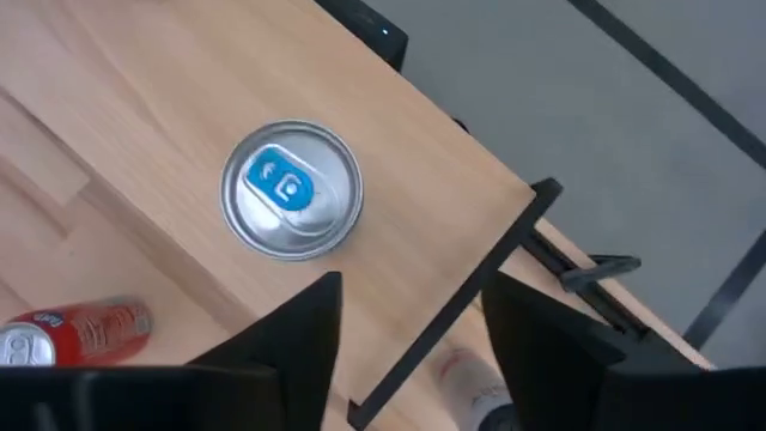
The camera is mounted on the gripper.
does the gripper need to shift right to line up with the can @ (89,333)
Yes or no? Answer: no
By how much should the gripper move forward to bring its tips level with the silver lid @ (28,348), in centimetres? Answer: around 13.3 cm
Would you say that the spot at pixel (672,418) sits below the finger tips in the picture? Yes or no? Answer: yes
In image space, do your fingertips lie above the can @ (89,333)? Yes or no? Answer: yes
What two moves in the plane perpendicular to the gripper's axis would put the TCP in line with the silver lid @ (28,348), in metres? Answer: 0.267 m to the left; 0.131 m down
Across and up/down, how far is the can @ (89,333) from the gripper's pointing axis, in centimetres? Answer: 24.5 cm to the left; 13.9 cm down
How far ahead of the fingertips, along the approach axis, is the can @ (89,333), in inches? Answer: around 6.4 in
